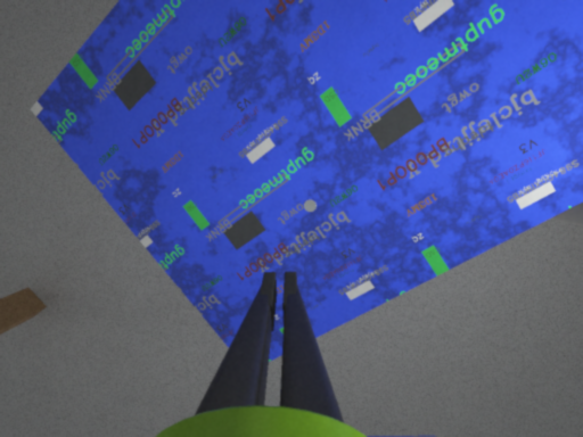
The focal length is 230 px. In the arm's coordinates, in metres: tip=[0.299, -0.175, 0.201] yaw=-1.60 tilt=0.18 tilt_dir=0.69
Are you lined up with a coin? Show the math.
Coin: at (310, 205)
Where the gripper would land: (305, 209)
Error right in the picture ≈ 0.009 m
Error up in the picture ≈ 0.008 m
Picture right, in the arm's axes = (cos(yaw), sin(yaw)) = (cos(-1.60), sin(-1.60)) = (-0.029, -1.000)
Picture up, in the arm's axes = (-sin(yaw), cos(yaw)) = (1.000, -0.029)
Move = error right × picture right + error up × picture up = 0.009 × (-0.029, -1.000) + 0.008 × (1.000, -0.029) = (0.008, -0.009) m
Target = tip + move = (0.299, -0.175) + (0.008, -0.009) = (0.307, -0.184) m
Distance to move = √(0.008² + (-0.009)²) = 0.012 m
Lined up (within 0.02 m)? 0.012 < 0.02, so yes
